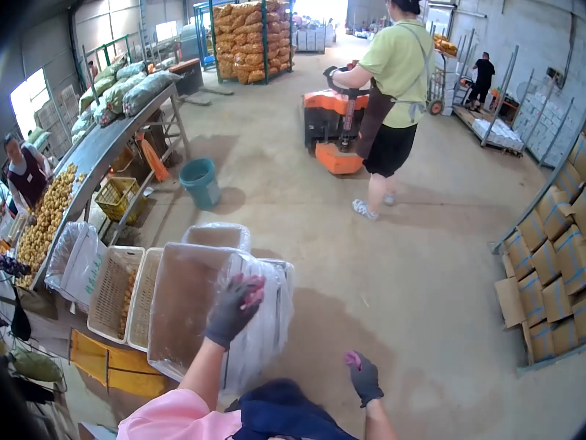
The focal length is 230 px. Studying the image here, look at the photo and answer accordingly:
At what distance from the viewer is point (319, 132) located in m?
1.98

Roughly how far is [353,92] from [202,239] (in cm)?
134.7

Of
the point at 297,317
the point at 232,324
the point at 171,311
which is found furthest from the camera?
the point at 297,317

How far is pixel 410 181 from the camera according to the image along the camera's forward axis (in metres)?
2.21

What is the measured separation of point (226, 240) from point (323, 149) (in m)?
1.23

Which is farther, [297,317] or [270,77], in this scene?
[270,77]

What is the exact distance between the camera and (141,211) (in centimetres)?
178.1

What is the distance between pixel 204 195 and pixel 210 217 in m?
0.20

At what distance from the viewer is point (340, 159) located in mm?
1929

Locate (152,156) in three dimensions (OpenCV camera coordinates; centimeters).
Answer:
(-125.7, -54.6, 166.2)

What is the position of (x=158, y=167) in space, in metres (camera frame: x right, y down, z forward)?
(-1.202, -0.450, 1.712)

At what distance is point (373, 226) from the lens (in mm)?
1723

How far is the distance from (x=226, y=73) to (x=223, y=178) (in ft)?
10.95

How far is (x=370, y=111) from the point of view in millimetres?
1103

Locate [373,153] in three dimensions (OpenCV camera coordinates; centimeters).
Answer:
(47.9, -39.8, 125.7)

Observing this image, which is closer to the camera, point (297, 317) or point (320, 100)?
point (297, 317)

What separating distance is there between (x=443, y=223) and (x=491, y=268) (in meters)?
0.69

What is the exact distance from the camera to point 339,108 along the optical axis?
5.845 feet

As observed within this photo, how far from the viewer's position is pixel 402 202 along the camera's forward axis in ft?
6.43

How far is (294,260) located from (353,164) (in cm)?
100.2

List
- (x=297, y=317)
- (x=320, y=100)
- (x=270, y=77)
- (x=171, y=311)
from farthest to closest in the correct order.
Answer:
(x=270, y=77) > (x=320, y=100) > (x=297, y=317) > (x=171, y=311)

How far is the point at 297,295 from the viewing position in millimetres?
1421

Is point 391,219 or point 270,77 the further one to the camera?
point 270,77
